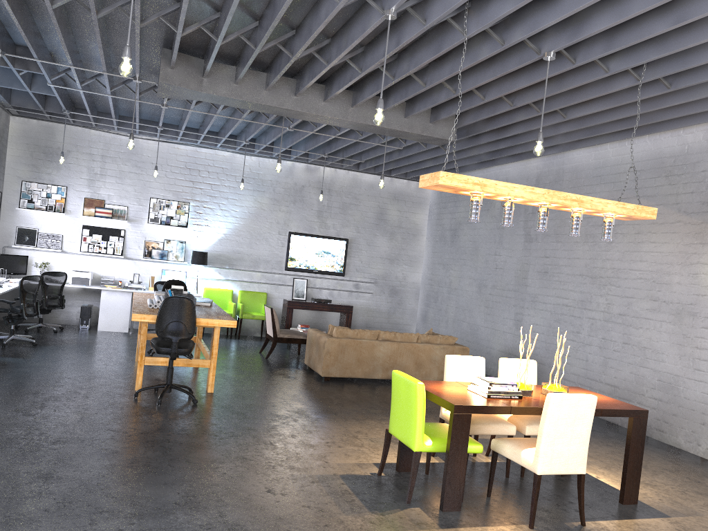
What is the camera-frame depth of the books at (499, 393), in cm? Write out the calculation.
Edge pixels: (467, 389), (522, 397)
Actual size across the view ≈ 44.7 cm
Apparent size = sqrt((522 - 467)^2 + (397 - 389)^2) = 56 px
Focal length ≈ 610 px
Distance from the camera = focal length * actual size / apparent size = 610 * 44.7 / 56 = 486.9 cm
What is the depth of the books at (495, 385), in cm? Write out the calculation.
Edge pixels: (470, 383), (518, 388)
Actual size across the view ≈ 39.3 cm
Apparent size = sqrt((518 - 470)^2 + (388 - 383)^2) = 48 px
Distance from the camera = focal length * actual size / apparent size = 610 * 39.3 / 48 = 499.4 cm
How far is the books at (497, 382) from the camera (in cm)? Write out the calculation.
Edge pixels: (473, 380), (517, 383)
Actual size across the view ≈ 35.6 cm
Apparent size = sqrt((517 - 473)^2 + (383 - 380)^2) = 44 px
Distance from the camera = focal length * actual size / apparent size = 610 * 35.6 / 44 = 493.5 cm
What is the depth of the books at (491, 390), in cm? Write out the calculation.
Edge pixels: (467, 388), (522, 394)
Actual size across the view ≈ 44.4 cm
Apparent size = sqrt((522 - 467)^2 + (394 - 388)^2) = 55 px
Distance from the camera = focal length * actual size / apparent size = 610 * 44.4 / 55 = 492.4 cm
